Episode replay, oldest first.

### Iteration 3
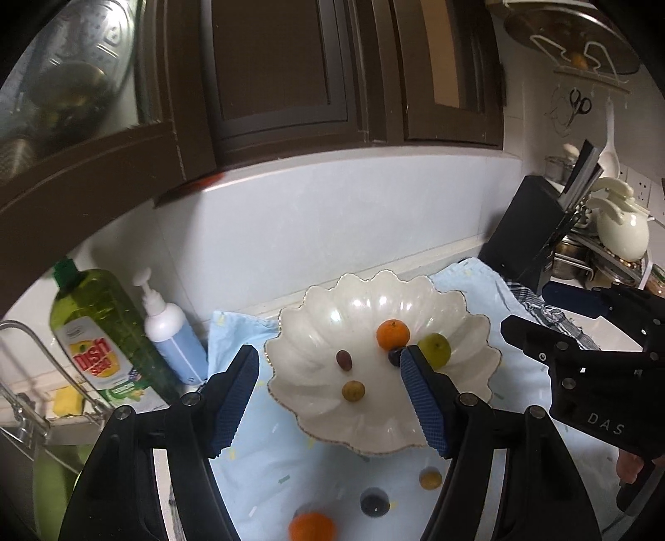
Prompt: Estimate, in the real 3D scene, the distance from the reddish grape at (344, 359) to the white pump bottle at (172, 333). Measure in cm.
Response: 22.4

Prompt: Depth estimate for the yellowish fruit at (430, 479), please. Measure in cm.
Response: 18.4

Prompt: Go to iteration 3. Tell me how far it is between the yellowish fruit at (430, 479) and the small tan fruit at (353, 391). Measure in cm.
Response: 13.8


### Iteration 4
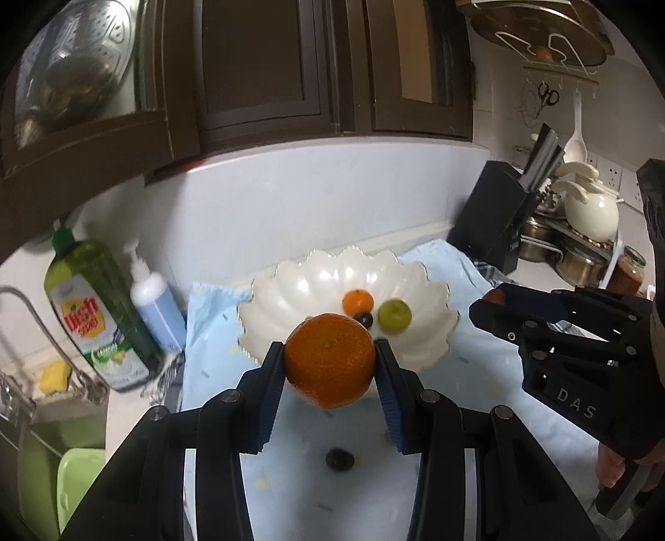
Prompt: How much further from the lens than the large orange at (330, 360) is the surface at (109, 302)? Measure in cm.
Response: 12.7


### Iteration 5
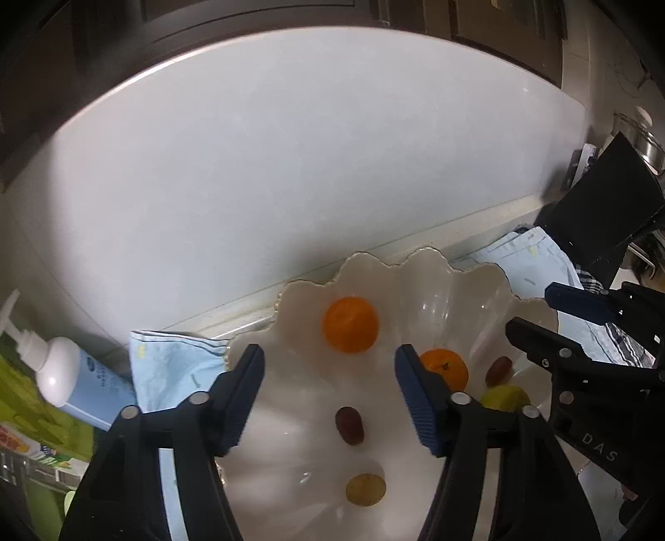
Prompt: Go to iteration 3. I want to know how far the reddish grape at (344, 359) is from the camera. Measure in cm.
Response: 33.1

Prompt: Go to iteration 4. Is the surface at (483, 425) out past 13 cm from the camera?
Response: no

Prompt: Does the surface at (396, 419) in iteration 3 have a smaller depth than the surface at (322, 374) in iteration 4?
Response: no

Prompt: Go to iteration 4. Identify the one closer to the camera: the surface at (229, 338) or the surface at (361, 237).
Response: surface at (229, 338)

